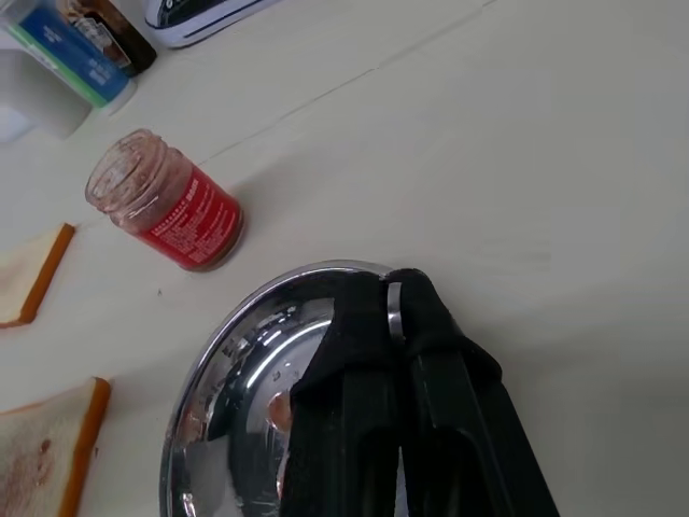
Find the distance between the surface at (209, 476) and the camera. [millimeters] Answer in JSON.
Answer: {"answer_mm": 190}
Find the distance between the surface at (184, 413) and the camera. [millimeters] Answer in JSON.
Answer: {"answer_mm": 195}
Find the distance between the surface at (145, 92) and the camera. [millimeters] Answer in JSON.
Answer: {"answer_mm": 557}
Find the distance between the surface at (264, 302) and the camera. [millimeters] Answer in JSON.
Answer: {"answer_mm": 202}
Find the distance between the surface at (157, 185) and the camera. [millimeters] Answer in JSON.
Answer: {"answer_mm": 244}
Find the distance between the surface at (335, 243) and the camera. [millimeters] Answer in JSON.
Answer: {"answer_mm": 238}
